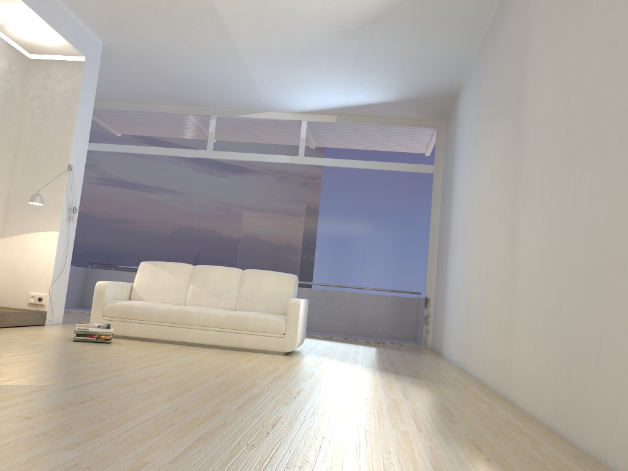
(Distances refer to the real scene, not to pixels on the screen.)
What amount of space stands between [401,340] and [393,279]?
37.3 inches

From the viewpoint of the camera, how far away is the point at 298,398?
3142 millimetres

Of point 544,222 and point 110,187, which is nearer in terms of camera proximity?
point 544,222

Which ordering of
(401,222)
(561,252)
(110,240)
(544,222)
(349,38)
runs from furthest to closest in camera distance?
(110,240) > (401,222) > (349,38) > (544,222) > (561,252)

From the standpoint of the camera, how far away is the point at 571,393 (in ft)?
8.78

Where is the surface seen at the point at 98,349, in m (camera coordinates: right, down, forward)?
(-1.78, 0.94, 4.49)

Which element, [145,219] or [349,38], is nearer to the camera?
[349,38]

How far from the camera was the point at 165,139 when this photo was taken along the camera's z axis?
14127 millimetres

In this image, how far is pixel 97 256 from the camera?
41.4ft

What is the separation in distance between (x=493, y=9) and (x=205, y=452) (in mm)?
5072

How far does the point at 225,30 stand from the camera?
20.8ft

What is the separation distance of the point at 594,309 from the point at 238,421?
1.70 m

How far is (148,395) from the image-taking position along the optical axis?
283 cm

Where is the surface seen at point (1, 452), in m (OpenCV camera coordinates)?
(-0.99, 0.69, 1.72)

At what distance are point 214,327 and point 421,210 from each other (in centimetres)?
433

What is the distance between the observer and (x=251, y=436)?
220 cm

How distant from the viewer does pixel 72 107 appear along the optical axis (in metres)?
6.53

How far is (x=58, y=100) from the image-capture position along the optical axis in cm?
656

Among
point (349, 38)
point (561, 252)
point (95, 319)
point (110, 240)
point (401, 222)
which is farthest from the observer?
point (110, 240)

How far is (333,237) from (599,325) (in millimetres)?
6334

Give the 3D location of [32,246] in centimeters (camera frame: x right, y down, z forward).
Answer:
(-328, 13, 635)

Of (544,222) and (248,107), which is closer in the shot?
(544,222)

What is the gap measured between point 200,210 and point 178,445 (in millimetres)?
12483
